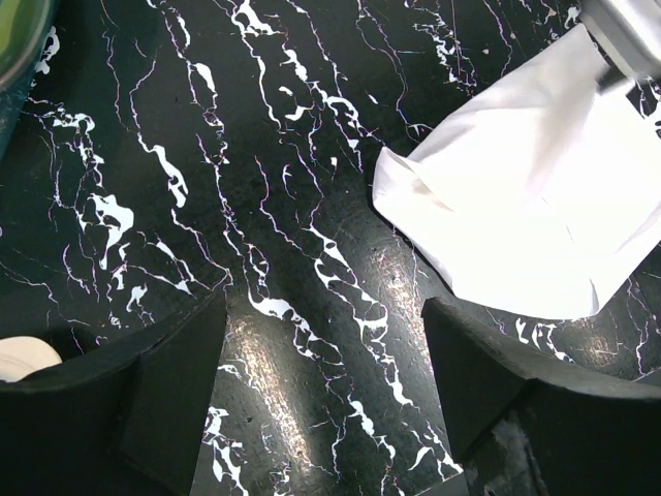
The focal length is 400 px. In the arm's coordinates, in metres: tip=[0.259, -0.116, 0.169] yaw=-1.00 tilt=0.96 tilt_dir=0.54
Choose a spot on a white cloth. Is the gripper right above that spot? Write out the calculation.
White cloth: pixel (529, 196)
Going straight down, the gripper lands at: (319, 297)
Error right in the image ≈ 0.165 m
Error up in the image ≈ 0.081 m
Image right, in the arm's axes = (cos(yaw), sin(yaw)) = (cos(-1.00), sin(-1.00)) = (0.540, -0.841)
Image up, in the arm's axes = (-sin(yaw), cos(yaw)) = (0.841, 0.540)
Move = error right * image right + error up * image up = 0.165 * (0.540, -0.841) + 0.081 * (0.841, 0.540) = (0.157, -0.095) m
Target = tip + move = (0.259, -0.116) + (0.157, -0.095) = (0.416, -0.211) m
Distance to move = sqrt(0.157^2 + (-0.095)^2) = 0.184 m
Lined up (within 0.02 m)? 0.184 >= 0.02, so no
